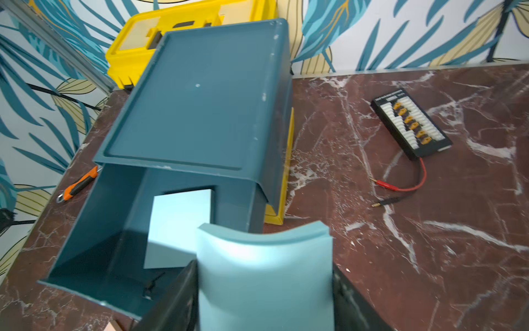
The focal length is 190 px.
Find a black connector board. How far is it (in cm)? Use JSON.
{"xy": [421, 139], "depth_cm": 34.5}
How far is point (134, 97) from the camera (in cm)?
22.8
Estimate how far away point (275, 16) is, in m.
0.384
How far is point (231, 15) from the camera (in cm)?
35.3
